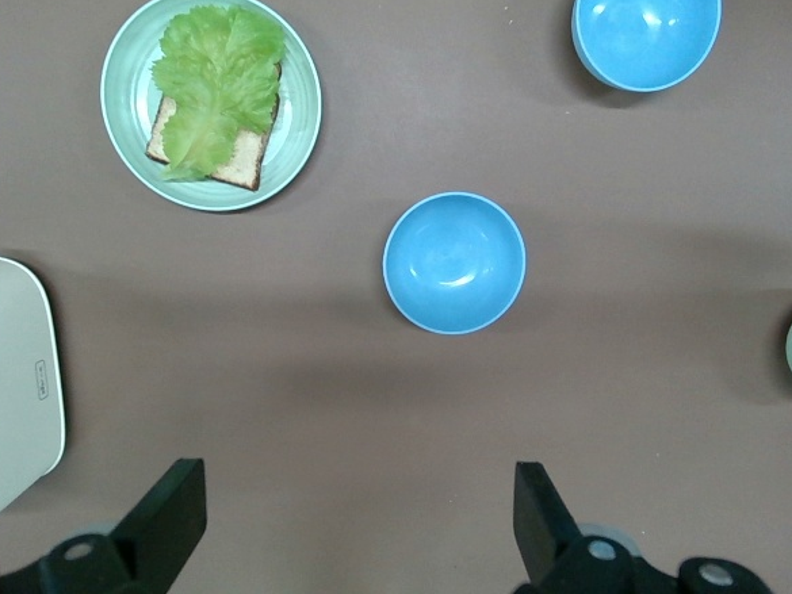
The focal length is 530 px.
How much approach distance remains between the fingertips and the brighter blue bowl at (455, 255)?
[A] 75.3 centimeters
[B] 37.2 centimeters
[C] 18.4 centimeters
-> [B] 37.2 centimeters
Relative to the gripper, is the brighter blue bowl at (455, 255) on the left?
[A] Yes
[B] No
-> [B] No
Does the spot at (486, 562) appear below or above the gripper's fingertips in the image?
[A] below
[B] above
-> [A] below
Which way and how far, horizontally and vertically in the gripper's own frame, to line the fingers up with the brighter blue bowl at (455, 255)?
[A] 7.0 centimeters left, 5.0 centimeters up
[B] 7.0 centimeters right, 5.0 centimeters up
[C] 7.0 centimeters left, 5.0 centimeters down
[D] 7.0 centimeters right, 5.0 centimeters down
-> [B] 7.0 centimeters right, 5.0 centimeters up
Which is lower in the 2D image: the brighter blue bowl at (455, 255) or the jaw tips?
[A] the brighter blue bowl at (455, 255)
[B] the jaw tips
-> [B] the jaw tips
